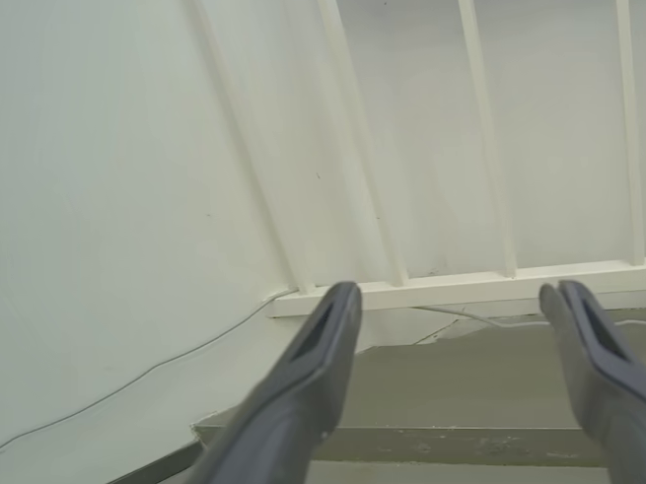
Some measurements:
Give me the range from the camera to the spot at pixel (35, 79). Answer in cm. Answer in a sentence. The range from the camera to the spot at pixel (35, 79) is 80 cm.
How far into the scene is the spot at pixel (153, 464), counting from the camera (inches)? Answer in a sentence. Relative to the camera, the spot at pixel (153, 464) sits at a depth of 39 in.
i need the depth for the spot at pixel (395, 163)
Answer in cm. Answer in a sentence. The camera is separated from the spot at pixel (395, 163) by 100 cm.
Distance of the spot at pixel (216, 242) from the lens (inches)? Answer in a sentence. Along the camera's viewing axis, the spot at pixel (216, 242) is 36 in out.
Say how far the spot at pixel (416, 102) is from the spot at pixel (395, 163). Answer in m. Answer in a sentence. The Euclidean distance from the spot at pixel (416, 102) to the spot at pixel (395, 163) measures 0.13 m.
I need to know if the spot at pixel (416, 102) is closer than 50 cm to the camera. No
